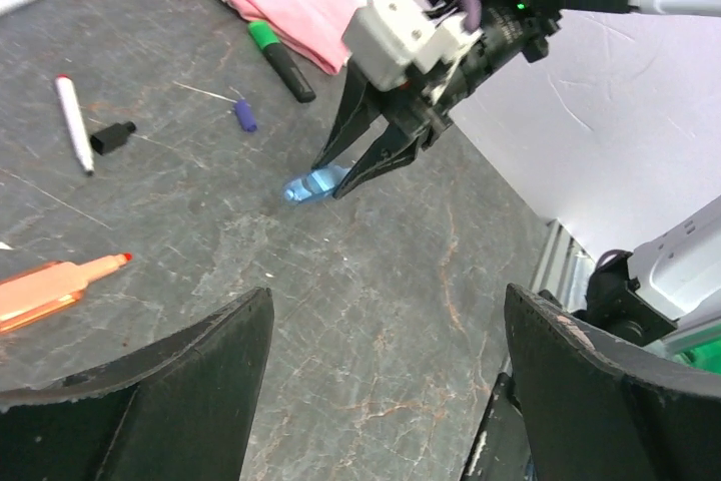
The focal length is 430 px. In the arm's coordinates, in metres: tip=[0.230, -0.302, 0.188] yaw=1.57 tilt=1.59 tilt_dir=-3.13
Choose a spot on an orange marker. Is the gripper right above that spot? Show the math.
Orange marker: at (13, 303)
Spot straight below the gripper: (219, 432)
Offset right in the picture ≈ -0.122 m
Offset up in the picture ≈ 0.038 m
Picture right, in the arm's axes = (cos(yaw), sin(yaw)) = (cos(1.57), sin(1.57)) = (0.001, 1.000)
Picture up, in the arm's axes = (-sin(yaw), cos(yaw)) = (-1.000, 0.001)
Move = offset right × picture right + offset up × picture up = -0.122 × (0.001, 1.000) + 0.038 × (-1.000, 0.001) = (-0.038, -0.122) m
Target = tip + move = (0.230, -0.302) + (-0.038, -0.122) = (0.192, -0.424) m
Length of the move = √((-0.038)² + (-0.122)²) = 0.128 m
Lined up (within 0.02 m)? 0.128 ≥ 0.02, so no
